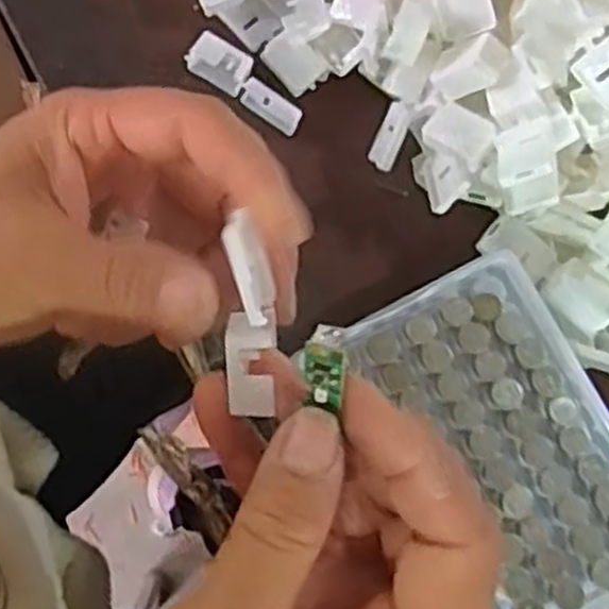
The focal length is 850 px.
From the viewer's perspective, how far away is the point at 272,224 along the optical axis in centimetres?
21.5

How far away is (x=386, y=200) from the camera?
14.57 inches

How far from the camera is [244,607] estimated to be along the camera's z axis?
0.198 m

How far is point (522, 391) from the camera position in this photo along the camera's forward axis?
33.5 cm

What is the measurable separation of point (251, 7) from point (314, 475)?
23.1 centimetres

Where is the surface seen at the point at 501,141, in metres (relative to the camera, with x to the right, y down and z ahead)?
(0.072, -0.062, 0.329)

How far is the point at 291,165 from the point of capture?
369 millimetres

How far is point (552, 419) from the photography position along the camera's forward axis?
0.336 meters

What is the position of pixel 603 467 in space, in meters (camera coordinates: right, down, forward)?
(0.106, 0.057, 0.335)

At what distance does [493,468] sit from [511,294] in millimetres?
65

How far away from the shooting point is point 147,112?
225mm

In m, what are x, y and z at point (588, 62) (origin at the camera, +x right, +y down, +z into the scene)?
(0.099, -0.087, 0.314)

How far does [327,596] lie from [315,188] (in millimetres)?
189

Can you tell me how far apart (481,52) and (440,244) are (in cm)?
8.3

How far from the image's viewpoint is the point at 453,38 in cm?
33.1

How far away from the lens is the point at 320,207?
0.370 meters
